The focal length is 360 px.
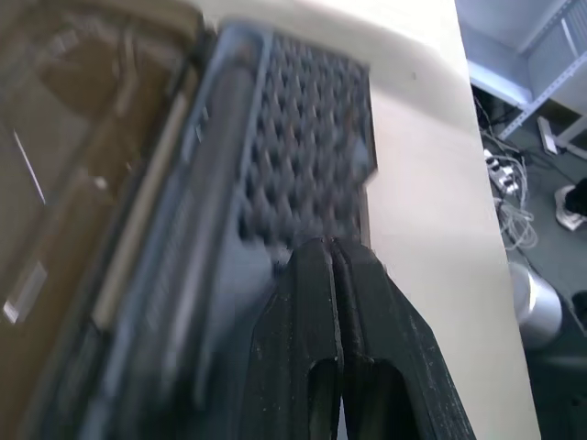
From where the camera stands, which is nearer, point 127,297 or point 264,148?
point 127,297

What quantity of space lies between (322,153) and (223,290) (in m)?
0.064

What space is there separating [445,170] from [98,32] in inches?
6.84

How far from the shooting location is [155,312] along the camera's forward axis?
82mm

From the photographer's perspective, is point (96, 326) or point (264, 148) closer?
point (96, 326)

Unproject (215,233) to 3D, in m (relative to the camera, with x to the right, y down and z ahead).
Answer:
(-0.021, 0.003, 0.098)

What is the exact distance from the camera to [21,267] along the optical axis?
9.5 centimetres

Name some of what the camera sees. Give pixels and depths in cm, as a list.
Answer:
- open screwdriver bit case [274, 184]: 11.5 cm

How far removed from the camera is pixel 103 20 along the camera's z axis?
15.0 centimetres

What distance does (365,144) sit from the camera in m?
0.144

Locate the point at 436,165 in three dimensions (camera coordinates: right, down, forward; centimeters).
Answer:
(7.5, -3.0, 19.1)

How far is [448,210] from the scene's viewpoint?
175 millimetres

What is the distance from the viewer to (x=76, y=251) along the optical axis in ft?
0.332

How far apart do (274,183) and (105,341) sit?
0.209 feet

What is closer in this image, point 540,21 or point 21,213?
point 21,213

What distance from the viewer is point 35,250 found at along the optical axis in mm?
98

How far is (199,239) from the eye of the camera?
95 millimetres

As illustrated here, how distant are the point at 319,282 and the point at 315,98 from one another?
0.100m
